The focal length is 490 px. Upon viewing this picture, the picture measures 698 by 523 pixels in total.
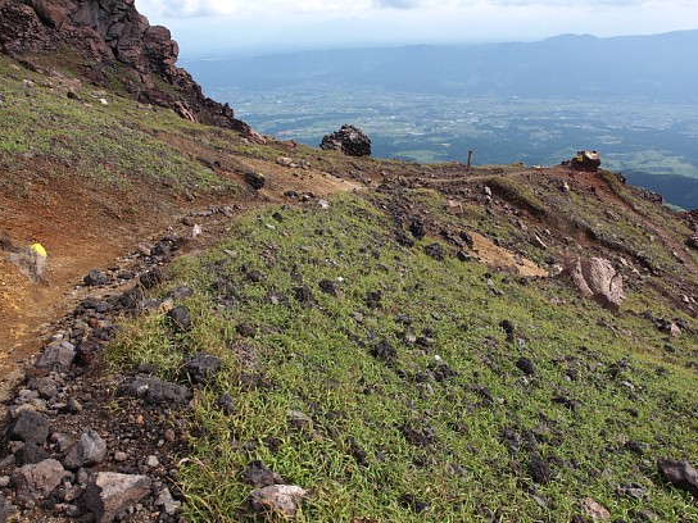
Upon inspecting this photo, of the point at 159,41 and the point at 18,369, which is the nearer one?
the point at 18,369

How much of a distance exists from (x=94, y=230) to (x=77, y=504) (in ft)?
37.5

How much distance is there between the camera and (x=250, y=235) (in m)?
15.3

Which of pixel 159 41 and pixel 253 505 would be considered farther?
pixel 159 41

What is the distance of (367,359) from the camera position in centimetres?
1073

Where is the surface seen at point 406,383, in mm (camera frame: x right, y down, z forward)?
(1222, 2610, 10341)

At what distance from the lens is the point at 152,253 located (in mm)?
14213

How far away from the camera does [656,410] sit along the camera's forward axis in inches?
505

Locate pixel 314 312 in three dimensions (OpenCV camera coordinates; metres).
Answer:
(-0.82, 1.23, 11.82)

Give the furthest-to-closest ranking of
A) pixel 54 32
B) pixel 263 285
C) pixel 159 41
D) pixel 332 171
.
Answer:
pixel 159 41, pixel 54 32, pixel 332 171, pixel 263 285

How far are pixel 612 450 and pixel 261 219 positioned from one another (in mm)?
12293

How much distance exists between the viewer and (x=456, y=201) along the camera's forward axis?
101ft

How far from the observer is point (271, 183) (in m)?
24.9

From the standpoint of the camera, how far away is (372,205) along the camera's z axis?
24.3 meters

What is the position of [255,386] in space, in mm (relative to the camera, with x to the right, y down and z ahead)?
(-1564, 2111, 8274)

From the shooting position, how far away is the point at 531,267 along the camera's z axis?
25158mm

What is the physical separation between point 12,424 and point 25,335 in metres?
3.55

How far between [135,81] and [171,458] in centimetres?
4554

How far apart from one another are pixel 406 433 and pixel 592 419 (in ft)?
17.9

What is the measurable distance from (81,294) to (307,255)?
6.12 metres

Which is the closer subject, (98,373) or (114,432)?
(114,432)

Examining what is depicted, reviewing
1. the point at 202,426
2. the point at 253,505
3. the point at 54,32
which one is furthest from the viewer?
the point at 54,32

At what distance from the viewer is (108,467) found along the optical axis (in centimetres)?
650
